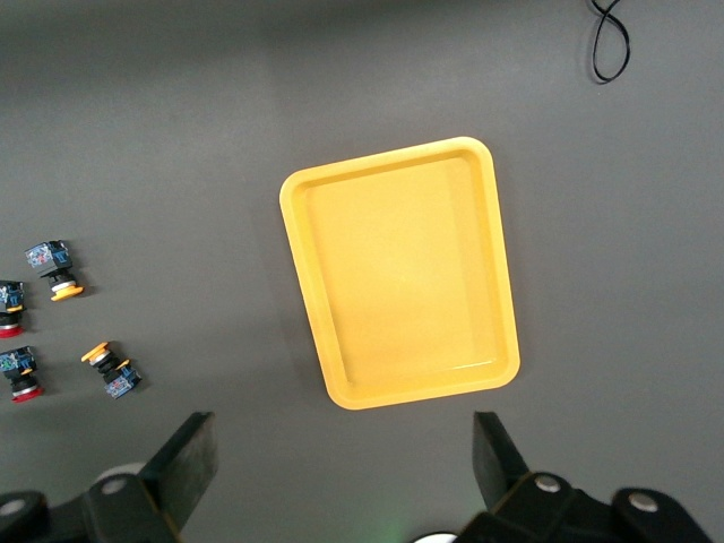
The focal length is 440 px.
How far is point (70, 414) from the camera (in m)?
0.681
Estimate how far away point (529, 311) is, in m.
0.598
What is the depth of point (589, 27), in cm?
51.2
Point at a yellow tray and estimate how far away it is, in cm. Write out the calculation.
Location: (396, 231)
Opposite edges: (381, 154), (422, 398)
Apparent size = sqrt((422 - 381)^2 + (398 - 154)^2) = 247 px
Physical size ≈ 33.4 cm
Depth = focal length * physical size / apparent size = 440 * 33.4 / 247 = 59.5 cm
